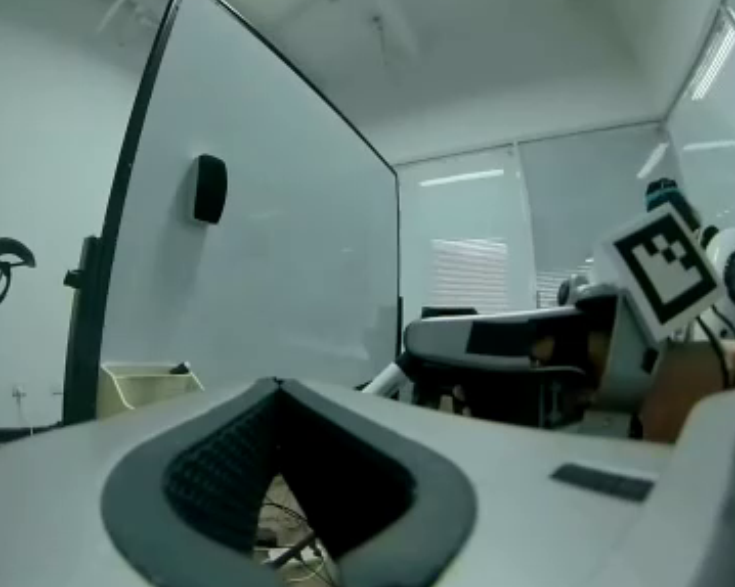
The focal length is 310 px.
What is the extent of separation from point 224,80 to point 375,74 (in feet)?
9.93

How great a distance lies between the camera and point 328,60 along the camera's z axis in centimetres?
262.4

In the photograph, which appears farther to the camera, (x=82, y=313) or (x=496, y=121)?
(x=496, y=121)

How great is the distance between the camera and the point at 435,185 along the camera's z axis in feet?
8.53

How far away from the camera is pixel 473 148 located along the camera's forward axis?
2.46 meters

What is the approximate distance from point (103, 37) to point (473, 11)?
324.0 cm

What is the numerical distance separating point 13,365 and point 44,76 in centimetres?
192.4

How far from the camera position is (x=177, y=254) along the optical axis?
408 mm

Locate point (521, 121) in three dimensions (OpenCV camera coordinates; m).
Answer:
(1.347, -1.333, 2.326)

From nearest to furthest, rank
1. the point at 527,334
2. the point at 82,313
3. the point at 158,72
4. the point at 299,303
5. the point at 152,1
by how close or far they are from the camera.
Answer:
1. the point at 527,334
2. the point at 82,313
3. the point at 158,72
4. the point at 299,303
5. the point at 152,1

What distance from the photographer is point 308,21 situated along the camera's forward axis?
212.6cm

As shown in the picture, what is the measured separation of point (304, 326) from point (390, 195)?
781 mm

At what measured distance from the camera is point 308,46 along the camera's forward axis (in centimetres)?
240.9

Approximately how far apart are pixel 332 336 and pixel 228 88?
2.179ft

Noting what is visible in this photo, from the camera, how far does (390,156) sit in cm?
274.1

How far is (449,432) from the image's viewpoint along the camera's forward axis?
82mm

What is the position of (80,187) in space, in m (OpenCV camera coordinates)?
(-1.841, -0.637, 1.365)

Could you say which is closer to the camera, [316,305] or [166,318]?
[166,318]

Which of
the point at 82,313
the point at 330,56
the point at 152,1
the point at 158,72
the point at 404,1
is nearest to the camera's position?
the point at 82,313

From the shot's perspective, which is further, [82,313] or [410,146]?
[410,146]

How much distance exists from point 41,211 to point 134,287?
6.101ft

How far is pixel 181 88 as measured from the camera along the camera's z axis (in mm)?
375

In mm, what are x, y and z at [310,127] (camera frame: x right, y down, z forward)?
(-136, -440, 738)
